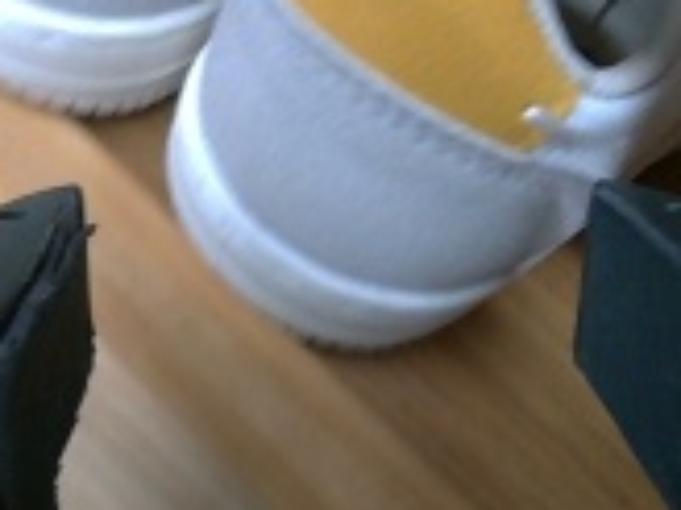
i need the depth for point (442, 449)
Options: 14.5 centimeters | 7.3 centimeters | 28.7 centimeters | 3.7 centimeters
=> 14.5 centimeters
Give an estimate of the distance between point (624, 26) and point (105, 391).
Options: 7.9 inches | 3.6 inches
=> 3.6 inches
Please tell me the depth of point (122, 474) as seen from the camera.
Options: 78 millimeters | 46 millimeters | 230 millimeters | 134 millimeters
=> 134 millimeters
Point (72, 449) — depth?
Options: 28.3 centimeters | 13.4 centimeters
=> 13.4 centimeters
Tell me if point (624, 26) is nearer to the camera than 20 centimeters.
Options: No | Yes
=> Yes
